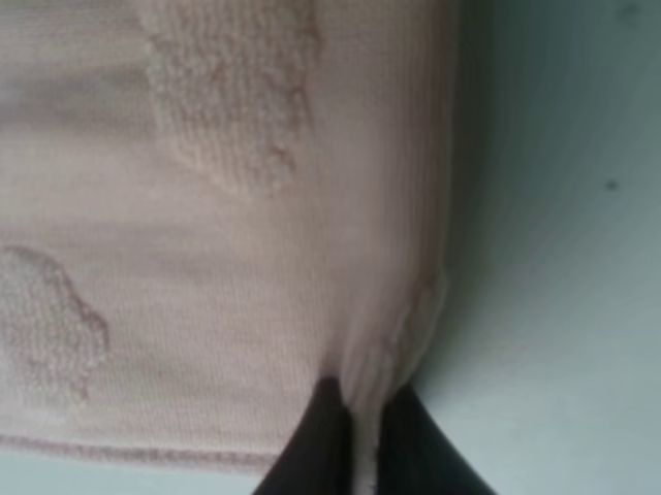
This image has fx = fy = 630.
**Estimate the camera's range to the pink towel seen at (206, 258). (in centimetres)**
The camera is 11.9 cm from the pink towel seen at (206, 258).

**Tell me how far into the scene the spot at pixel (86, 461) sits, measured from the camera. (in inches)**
It's about 5.7 in away.

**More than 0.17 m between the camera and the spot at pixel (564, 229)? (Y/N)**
N

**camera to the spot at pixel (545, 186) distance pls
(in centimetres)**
Roughly 10.9 cm from the viewpoint.

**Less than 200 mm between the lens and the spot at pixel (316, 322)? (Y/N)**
Y

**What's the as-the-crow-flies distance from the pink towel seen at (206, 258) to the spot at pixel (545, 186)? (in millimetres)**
That's roughly 63 mm.

